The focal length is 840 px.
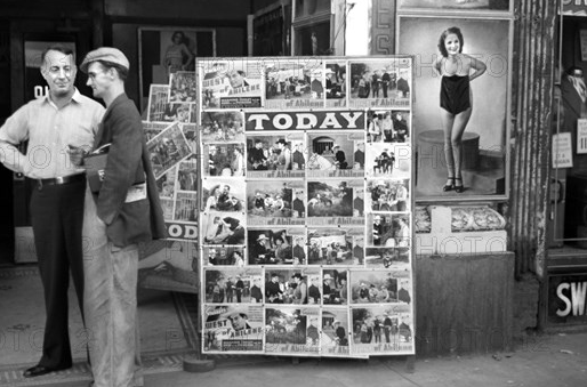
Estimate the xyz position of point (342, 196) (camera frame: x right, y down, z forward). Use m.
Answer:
(0.30, 0.02, 5.14)

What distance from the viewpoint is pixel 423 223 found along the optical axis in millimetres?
5598

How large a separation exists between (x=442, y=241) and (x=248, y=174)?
143 centimetres

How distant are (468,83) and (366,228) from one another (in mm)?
1279

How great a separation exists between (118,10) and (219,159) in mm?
3873

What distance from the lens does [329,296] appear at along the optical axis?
518cm

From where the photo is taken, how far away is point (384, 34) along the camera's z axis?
5483mm

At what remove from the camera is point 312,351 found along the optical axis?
5188mm

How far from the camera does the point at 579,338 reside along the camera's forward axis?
616cm

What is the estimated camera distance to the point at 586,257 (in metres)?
6.27

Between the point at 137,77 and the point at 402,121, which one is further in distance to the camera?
the point at 137,77

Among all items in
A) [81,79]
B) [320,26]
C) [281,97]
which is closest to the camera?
[281,97]

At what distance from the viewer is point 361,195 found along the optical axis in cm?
515

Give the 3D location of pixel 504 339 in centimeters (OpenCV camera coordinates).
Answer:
(143, 99, 573)

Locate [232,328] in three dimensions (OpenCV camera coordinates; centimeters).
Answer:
(-38, 83, 518)

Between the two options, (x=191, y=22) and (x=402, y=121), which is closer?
(x=402, y=121)

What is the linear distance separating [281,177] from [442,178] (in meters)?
1.18

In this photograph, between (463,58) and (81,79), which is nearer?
(463,58)

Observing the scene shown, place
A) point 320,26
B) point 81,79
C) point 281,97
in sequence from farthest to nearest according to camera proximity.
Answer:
point 81,79 → point 320,26 → point 281,97

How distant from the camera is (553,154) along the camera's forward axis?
20.6 feet

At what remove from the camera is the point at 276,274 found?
5.17 m

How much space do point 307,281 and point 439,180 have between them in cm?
117

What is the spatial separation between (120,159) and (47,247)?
3.59ft
